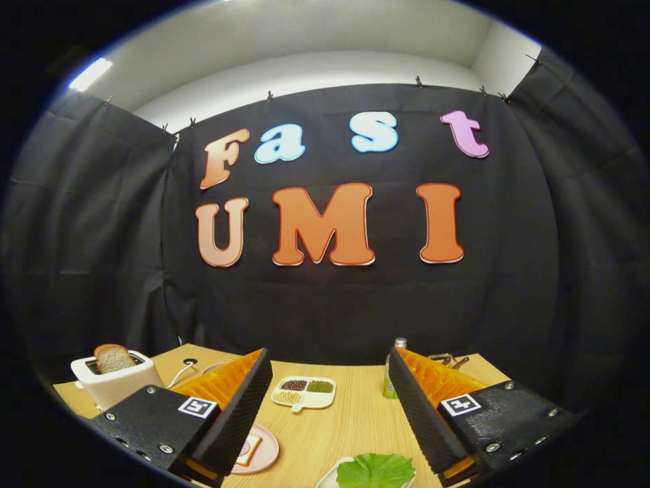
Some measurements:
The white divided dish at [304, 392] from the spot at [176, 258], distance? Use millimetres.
978 mm
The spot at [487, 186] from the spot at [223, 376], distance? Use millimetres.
939 mm
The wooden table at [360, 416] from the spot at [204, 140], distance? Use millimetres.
1569 mm
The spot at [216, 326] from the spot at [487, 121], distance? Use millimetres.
1694 mm
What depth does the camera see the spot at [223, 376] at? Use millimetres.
97 mm
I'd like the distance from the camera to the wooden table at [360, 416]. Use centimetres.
35.6 cm
